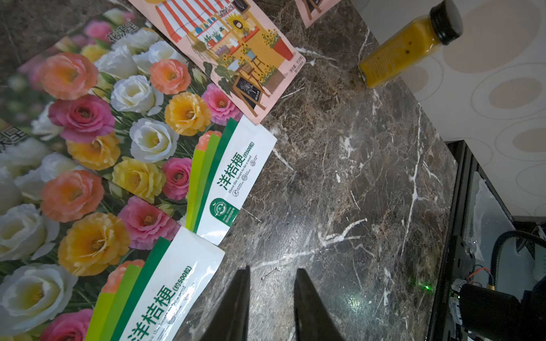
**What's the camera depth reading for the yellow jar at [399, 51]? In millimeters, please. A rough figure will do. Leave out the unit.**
243

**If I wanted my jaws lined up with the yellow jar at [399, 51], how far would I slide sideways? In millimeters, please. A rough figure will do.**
164 to the right

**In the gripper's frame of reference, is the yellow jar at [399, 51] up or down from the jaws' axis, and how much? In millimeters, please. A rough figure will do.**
105 up

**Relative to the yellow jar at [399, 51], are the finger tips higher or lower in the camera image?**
lower

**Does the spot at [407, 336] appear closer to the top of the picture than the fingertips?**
no

